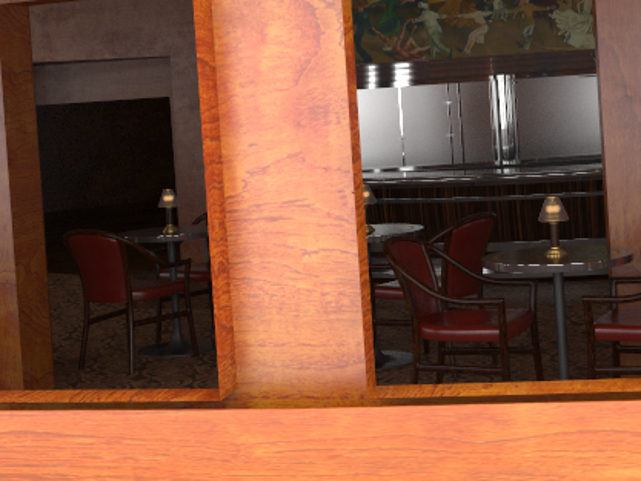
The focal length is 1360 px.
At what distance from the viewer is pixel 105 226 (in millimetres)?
23059

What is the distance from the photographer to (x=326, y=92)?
3.92m

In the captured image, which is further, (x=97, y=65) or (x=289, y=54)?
(x=97, y=65)

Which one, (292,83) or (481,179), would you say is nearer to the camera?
(292,83)

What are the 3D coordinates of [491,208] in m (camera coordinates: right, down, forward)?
(1.63, -0.31, 13.02)

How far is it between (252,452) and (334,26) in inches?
48.2

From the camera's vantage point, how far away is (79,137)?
27846 mm

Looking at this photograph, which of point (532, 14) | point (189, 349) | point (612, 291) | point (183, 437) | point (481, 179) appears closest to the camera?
point (183, 437)

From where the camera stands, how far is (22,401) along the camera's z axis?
409 centimetres

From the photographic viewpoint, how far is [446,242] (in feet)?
22.7

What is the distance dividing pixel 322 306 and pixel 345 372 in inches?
8.0

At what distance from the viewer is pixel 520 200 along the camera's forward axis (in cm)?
1292

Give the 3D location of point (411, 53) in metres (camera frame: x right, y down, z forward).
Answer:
(1.04, -2.15, 15.53)

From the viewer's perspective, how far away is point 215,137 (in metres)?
3.96

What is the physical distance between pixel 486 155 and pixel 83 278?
346 inches

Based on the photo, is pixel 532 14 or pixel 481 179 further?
pixel 532 14

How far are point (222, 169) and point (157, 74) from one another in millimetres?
11905

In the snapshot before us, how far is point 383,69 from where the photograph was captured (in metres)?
15.5

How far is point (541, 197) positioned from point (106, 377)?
629 cm

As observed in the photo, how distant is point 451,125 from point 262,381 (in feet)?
39.4

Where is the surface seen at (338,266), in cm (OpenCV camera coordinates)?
(5, 7, 397)

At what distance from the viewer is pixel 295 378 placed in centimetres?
403

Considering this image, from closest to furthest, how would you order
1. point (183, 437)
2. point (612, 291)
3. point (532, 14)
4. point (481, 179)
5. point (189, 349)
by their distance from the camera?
1. point (183, 437)
2. point (612, 291)
3. point (189, 349)
4. point (481, 179)
5. point (532, 14)
